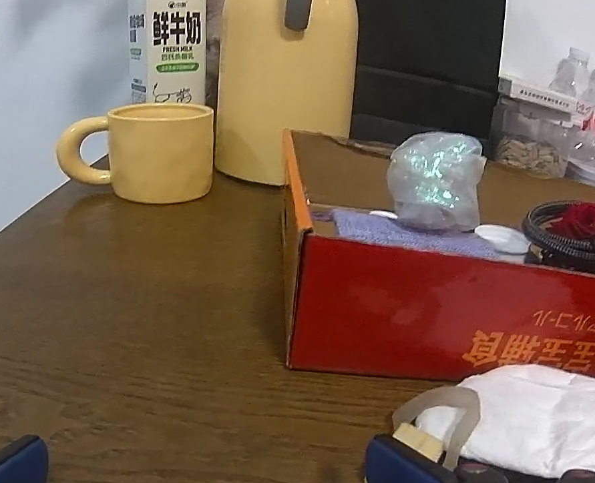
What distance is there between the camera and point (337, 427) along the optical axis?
0.205 m

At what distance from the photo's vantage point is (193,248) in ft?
1.154

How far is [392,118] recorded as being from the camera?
0.607m

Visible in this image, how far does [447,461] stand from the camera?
0.574 ft

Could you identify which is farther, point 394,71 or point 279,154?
point 394,71

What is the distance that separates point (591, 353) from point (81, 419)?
0.262 metres

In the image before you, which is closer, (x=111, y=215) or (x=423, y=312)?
(x=423, y=312)

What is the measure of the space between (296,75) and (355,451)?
1.168 ft

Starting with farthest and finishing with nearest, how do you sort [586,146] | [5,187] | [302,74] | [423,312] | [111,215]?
[5,187], [586,146], [302,74], [111,215], [423,312]

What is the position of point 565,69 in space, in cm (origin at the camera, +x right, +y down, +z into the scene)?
(41.6, -27.3, 65.3)

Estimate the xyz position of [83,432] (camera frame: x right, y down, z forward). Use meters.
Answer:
(-0.087, 0.078, 0.180)

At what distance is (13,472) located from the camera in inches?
3.87

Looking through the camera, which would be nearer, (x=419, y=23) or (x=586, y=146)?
(x=419, y=23)

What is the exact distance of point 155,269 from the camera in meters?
0.317

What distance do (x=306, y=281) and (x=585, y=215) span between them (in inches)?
8.38

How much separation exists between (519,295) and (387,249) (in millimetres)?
71

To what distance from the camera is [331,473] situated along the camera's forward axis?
180 millimetres

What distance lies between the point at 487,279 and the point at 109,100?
26.60 inches

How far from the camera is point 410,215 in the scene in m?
0.289

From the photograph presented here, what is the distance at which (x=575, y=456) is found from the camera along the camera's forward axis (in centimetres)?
16.7

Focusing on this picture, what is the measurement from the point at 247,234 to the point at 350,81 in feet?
0.703

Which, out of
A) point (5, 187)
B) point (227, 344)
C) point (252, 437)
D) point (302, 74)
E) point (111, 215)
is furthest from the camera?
point (5, 187)

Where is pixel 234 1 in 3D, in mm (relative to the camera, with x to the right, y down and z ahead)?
(-52, -237, 447)
